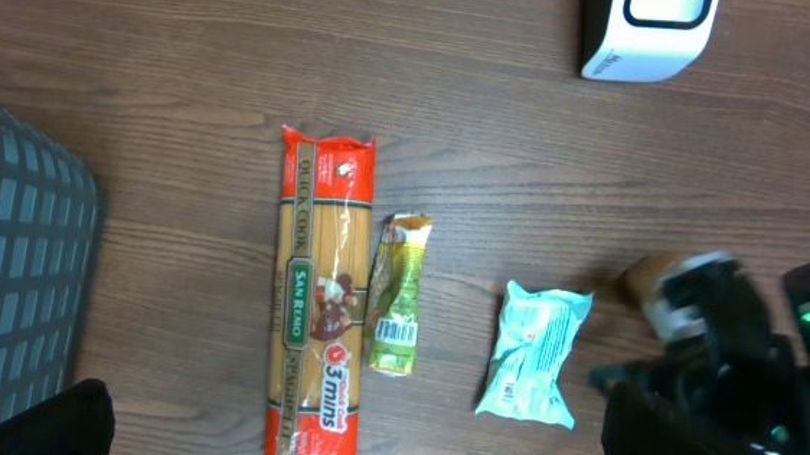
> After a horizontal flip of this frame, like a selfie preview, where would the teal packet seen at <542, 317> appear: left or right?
Left
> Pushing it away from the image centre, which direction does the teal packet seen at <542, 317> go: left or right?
Right
